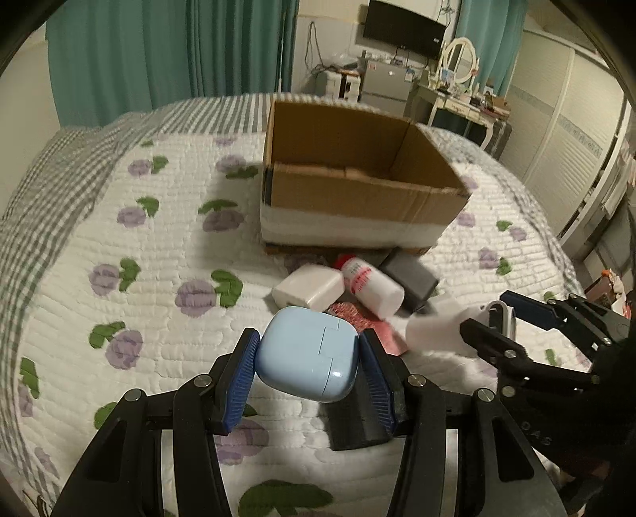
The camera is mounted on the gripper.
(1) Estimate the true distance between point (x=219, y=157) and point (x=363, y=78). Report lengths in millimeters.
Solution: Point (x=363, y=78) lies at a distance from point (x=219, y=157) of about 1733 mm.
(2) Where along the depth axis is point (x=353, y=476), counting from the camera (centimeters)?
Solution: Measured from the camera, point (x=353, y=476) is 10.9 cm away.
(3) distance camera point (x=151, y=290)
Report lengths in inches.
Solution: Along the camera's viewing axis, point (x=151, y=290) is 8.7 in out.
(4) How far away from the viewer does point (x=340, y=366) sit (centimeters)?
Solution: The estimated depth of point (x=340, y=366) from the camera is 9.8 cm.
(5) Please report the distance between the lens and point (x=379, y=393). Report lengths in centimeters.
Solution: Along the camera's viewing axis, point (x=379, y=393) is 7.6 cm out.
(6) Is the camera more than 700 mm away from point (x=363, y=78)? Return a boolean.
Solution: true
